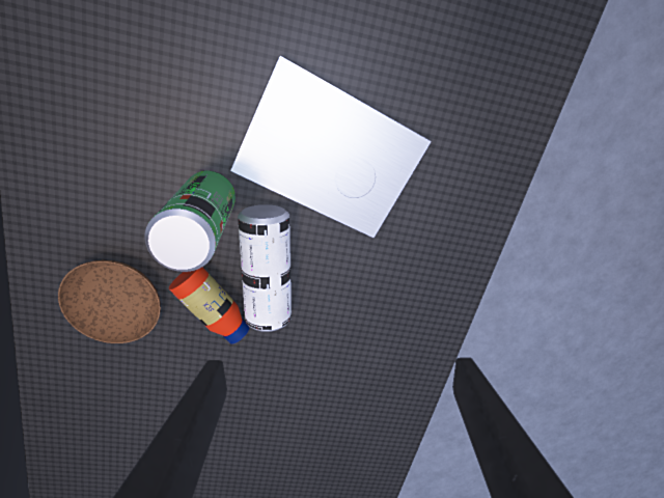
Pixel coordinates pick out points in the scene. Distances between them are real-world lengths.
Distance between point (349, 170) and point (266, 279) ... 0.144 metres
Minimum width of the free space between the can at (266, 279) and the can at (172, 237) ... 0.008 metres
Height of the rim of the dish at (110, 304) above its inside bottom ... 0.018 metres
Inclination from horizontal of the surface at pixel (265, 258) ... 3 deg
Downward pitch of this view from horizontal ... 65 deg
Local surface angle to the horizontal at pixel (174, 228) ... 0 deg
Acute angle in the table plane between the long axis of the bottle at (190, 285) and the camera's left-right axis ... 57 deg
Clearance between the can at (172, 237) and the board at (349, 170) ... 0.011 metres
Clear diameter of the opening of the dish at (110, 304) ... 0.104 metres
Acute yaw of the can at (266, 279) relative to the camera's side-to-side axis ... 89 deg
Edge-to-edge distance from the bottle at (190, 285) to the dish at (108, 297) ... 0.017 metres
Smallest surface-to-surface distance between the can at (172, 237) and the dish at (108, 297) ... 0.088 metres
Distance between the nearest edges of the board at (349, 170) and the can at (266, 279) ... 0.012 metres
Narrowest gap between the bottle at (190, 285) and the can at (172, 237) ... 0.050 metres
